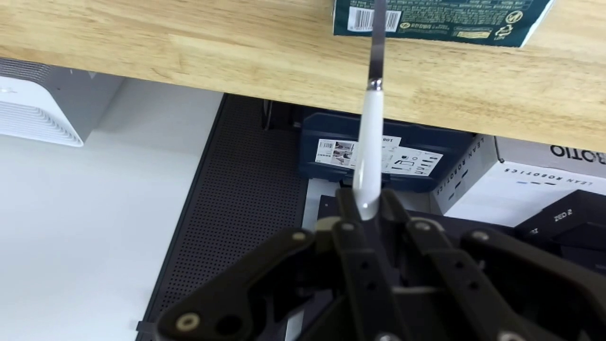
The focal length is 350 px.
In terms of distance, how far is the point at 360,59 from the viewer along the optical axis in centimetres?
34.8

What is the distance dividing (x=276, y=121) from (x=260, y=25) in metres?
0.567

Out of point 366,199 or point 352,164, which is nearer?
point 366,199

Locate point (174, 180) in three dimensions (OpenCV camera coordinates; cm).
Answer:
(-35.2, 2.2, 94.5)

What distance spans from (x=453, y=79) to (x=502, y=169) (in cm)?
43.0

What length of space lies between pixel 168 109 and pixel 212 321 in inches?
42.22

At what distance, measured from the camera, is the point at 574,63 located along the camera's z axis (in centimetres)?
32.2

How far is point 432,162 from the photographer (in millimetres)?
838

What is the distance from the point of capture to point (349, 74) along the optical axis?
1.197ft

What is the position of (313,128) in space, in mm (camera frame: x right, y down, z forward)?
(19, -98, 774)

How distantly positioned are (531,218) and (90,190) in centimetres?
110.7

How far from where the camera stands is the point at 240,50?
14.07 inches

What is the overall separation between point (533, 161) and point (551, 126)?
13.14 inches

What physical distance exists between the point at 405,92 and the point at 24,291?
2.979 feet

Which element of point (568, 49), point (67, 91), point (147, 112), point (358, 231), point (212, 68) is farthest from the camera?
point (147, 112)

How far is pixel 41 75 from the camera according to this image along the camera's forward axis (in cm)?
74.3

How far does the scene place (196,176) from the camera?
95.4 centimetres

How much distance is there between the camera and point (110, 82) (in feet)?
3.208

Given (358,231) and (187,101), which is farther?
(187,101)

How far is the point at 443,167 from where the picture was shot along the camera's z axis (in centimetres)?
85.2

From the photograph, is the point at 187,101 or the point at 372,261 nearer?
the point at 372,261

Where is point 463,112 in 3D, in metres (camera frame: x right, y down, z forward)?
(0.179, -0.067, 0.392)

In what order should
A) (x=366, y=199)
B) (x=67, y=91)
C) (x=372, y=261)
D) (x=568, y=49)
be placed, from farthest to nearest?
(x=67, y=91), (x=568, y=49), (x=366, y=199), (x=372, y=261)
